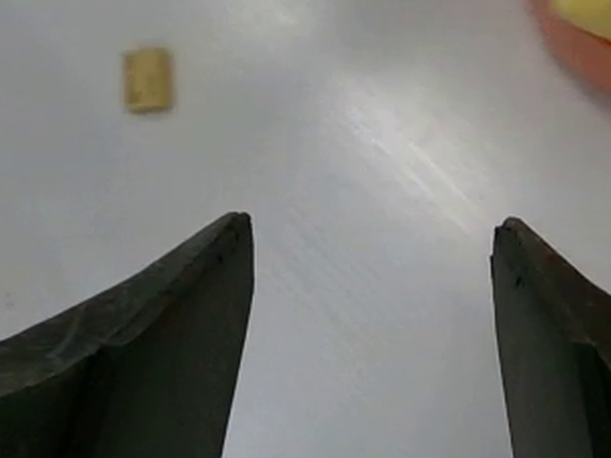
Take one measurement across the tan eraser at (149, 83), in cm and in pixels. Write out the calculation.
Physical size ≈ 3.4 cm
Edge pixels: (149, 49), (149, 113)
Size in the image = 113 − 49 = 64 px
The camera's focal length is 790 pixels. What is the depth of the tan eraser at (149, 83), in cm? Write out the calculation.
Depth = focal length × physical size / size in the image = 790 × 3.4 / 64 = 42.0 cm
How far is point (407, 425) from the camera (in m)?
0.372
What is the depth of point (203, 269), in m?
0.114
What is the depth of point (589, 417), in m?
0.071
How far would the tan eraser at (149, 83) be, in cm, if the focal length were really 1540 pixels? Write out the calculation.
Depth = focal length × physical size / size in the image = 1540 × 3.4 / 64 = 81.8 cm
